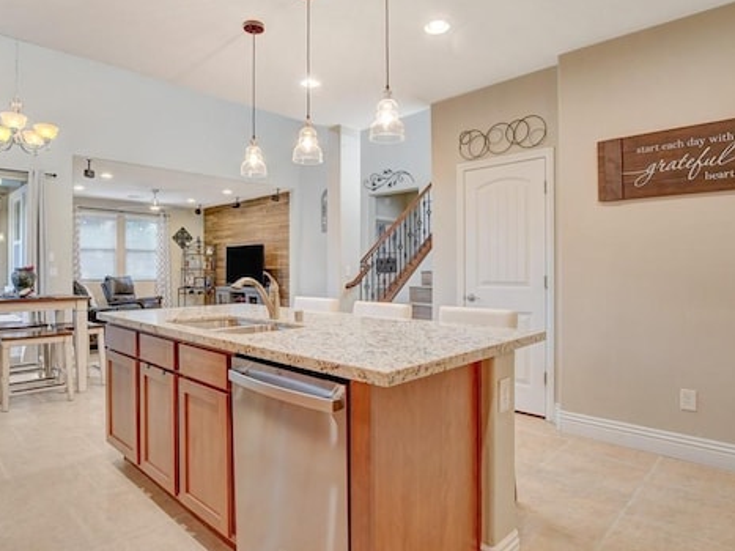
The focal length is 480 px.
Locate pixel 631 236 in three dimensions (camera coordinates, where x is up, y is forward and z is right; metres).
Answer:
(0.25, 3.18, 1.69)

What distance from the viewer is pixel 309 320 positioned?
8.31ft

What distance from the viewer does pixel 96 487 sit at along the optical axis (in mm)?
2463

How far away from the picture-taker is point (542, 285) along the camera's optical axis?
3753 mm

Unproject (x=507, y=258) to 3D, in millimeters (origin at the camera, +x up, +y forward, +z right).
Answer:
(136, 3950, 1122)

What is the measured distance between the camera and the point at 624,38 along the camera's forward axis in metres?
3.18

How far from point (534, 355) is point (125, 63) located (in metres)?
3.78

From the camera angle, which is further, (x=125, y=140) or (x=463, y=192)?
(x=125, y=140)

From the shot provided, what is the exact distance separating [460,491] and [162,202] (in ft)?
32.6

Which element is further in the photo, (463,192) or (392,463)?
(463,192)

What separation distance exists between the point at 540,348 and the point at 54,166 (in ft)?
18.9

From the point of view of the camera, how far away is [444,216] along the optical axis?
4.33 metres

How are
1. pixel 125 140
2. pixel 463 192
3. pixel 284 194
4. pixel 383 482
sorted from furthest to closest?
pixel 284 194
pixel 125 140
pixel 463 192
pixel 383 482

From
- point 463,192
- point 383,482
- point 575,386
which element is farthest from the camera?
point 463,192

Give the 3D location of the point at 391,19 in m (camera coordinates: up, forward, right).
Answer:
(1.55, 2.90, 0.14)

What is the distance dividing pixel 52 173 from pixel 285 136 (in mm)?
3863

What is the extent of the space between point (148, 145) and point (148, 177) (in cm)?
82

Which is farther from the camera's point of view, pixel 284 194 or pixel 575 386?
pixel 284 194

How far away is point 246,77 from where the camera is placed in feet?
12.3

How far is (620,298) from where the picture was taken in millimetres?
3234

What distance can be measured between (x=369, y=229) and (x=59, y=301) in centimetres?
587

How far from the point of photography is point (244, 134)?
7644mm

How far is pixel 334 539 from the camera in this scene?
1425 millimetres
